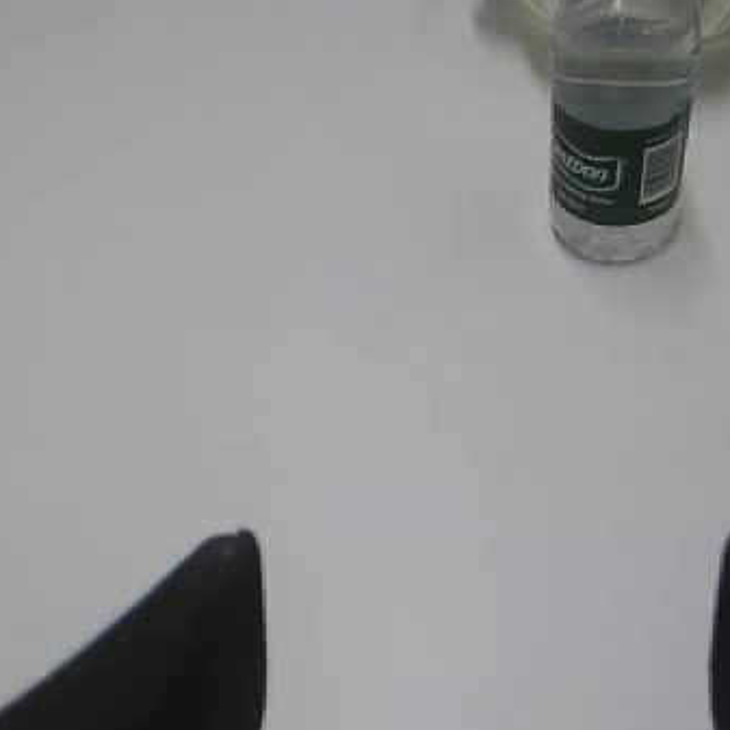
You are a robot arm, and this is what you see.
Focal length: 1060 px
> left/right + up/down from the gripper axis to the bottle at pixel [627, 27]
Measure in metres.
right by 0.057 m / up by 0.038 m
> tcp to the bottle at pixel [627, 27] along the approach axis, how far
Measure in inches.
12.2 in
